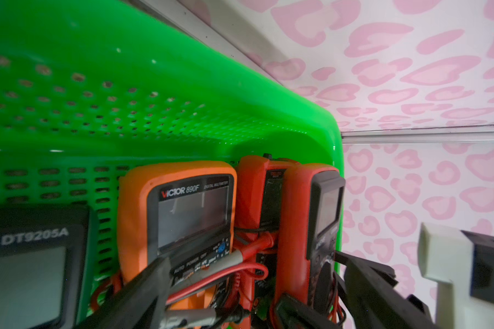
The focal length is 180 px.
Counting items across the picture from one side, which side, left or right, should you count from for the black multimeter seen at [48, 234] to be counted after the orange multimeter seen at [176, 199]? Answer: right
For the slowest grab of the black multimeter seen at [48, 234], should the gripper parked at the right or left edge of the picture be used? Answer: right
